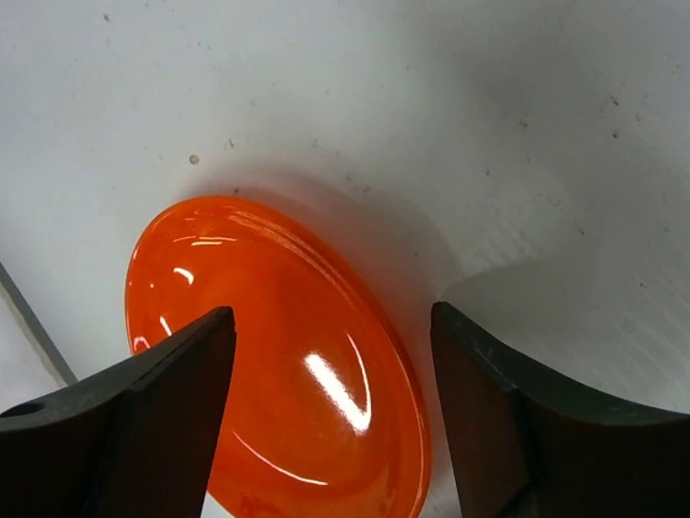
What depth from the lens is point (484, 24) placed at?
11.8 centimetres

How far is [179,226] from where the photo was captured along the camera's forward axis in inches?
7.53

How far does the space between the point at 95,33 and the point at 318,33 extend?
4.45 inches

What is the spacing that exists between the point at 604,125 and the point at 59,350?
32.7cm

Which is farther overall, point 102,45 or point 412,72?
point 102,45

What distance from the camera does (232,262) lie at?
185 millimetres

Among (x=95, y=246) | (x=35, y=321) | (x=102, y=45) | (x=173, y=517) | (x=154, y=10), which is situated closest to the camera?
(x=173, y=517)

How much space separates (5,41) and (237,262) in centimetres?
17.5

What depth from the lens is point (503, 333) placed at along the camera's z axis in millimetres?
140

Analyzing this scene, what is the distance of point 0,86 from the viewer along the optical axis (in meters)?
0.25

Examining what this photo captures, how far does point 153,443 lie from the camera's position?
8.8 centimetres

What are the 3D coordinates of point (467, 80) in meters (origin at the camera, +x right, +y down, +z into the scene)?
(0.032, -0.046, 0.124)

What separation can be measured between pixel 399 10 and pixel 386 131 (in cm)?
3.2

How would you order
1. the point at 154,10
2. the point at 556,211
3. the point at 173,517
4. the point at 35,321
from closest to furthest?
the point at 173,517
the point at 556,211
the point at 154,10
the point at 35,321

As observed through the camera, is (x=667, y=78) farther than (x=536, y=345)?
No

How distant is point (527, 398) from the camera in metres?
0.08

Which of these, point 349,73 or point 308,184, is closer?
point 349,73

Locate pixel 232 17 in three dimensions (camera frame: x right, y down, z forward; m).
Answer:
(-0.037, -0.079, 0.158)

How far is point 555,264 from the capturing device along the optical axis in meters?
0.13

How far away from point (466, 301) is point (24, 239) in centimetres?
27.3

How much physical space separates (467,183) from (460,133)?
0.01 meters

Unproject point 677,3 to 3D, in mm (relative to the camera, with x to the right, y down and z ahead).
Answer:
(68, -52, 97)

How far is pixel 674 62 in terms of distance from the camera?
0.10m
